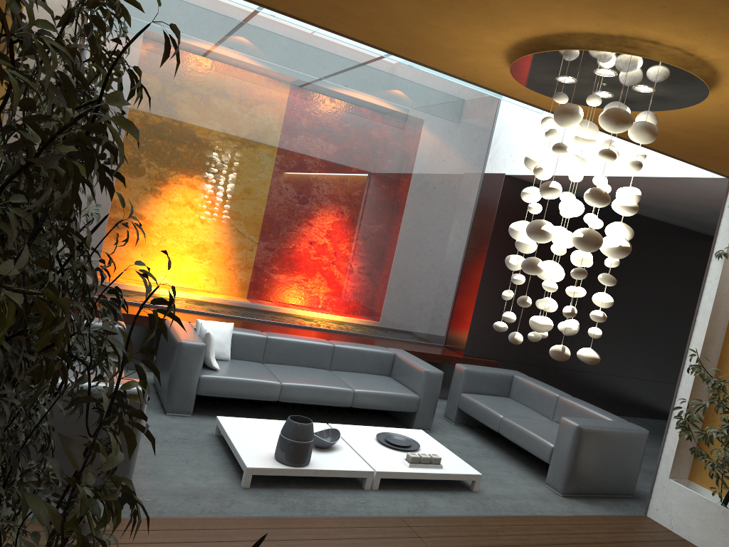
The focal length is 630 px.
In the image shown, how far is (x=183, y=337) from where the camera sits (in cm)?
549

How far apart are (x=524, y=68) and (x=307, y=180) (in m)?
4.36

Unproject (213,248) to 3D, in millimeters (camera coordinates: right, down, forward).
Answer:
(-1707, -285, 7125)

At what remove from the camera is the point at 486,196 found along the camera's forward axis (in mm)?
8347

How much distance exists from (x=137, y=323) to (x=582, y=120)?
472cm

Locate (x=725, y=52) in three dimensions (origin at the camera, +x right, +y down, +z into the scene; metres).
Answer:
(1.59, -0.97, 2.77)

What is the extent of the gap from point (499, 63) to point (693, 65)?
40.3 inches

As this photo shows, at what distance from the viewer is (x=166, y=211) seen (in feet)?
22.5

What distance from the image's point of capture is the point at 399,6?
3070 millimetres

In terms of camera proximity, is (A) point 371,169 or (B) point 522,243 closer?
(B) point 522,243

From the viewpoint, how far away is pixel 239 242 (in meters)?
7.24

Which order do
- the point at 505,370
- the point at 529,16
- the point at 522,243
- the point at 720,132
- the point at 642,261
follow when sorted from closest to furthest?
the point at 529,16, the point at 522,243, the point at 720,132, the point at 505,370, the point at 642,261

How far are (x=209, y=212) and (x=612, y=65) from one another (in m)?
4.97

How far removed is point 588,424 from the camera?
5.57m

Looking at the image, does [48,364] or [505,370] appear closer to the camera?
[48,364]

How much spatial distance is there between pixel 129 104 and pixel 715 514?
5529 mm

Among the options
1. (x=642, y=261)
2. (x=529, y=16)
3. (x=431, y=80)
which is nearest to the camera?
(x=529, y=16)

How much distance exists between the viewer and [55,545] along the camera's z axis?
1.05 m

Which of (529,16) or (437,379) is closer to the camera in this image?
(529,16)

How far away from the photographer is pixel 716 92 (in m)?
3.32

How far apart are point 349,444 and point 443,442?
147 centimetres

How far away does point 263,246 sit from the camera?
24.2 ft

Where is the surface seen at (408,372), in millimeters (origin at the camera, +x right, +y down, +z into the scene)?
(468, 1054, 6746)
